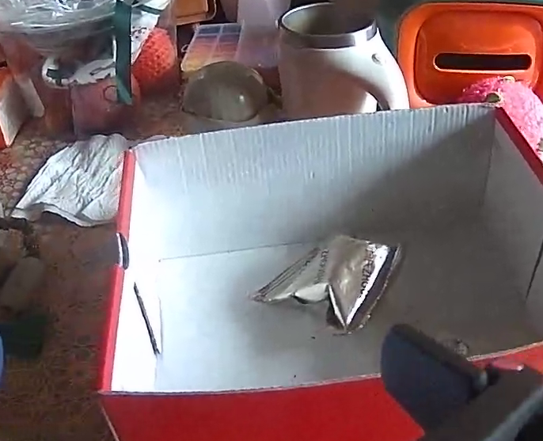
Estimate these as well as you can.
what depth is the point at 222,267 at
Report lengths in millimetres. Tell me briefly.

The camera sees the point at 222,267 at a depth of 457 mm.

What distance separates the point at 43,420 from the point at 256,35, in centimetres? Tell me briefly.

The Euclidean distance from the point at 43,420 to the point at 256,35 measures 50.6 cm.

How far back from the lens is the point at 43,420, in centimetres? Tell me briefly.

In camera coordinates, the point at 43,420 has a depth of 35.5 cm.

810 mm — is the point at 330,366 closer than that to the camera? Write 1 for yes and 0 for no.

1

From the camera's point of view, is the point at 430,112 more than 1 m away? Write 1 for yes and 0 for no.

0

